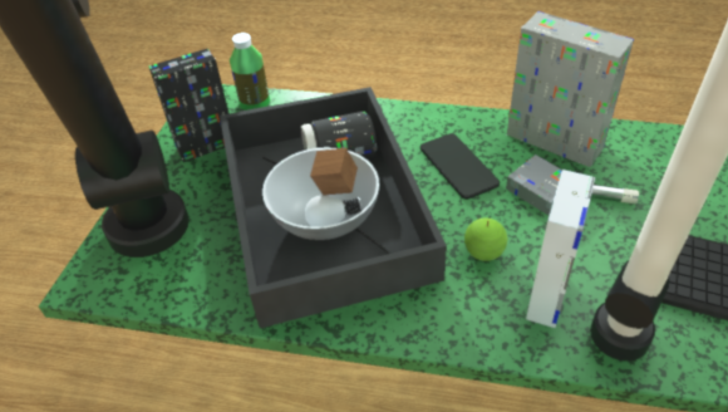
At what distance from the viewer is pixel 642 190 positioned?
987 millimetres

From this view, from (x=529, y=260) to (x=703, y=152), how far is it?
377 mm

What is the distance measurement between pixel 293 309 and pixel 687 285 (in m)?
0.529

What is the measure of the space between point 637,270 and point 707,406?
0.206 metres

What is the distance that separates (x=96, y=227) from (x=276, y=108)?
33.7cm

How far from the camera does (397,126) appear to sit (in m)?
1.130

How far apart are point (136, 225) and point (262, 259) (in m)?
0.189

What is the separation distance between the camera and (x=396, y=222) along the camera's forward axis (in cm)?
96.2

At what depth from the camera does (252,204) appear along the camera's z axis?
3.301 feet

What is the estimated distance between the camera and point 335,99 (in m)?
1.079

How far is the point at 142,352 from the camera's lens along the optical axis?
1.617 metres

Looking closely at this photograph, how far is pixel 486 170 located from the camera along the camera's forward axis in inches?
40.39

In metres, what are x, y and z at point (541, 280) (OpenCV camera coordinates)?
(0.218, 0.091, 0.768)

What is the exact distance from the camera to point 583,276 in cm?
87.6

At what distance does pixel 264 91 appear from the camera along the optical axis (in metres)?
1.165

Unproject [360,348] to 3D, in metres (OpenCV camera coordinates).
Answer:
(-0.004, 0.182, 0.818)

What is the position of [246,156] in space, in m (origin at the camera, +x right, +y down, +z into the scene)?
(-0.201, -0.085, 1.088)
